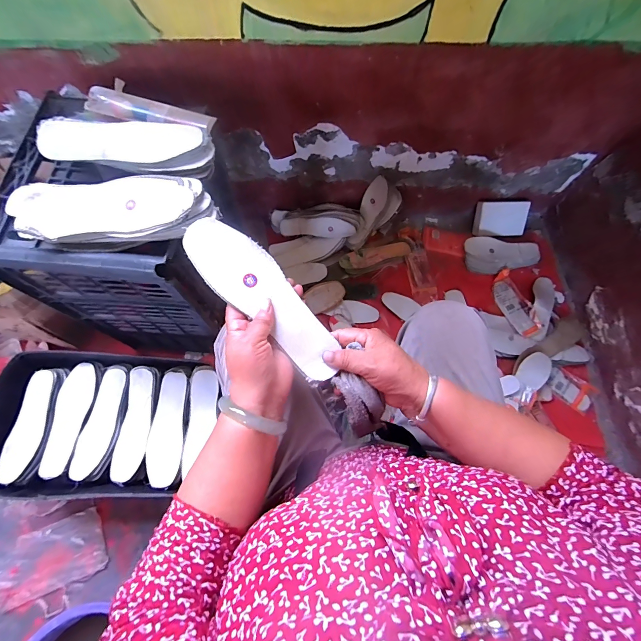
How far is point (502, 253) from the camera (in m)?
0.996
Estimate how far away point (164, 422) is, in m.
0.646
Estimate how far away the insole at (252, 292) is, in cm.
35.7
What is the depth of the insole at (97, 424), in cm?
67.6
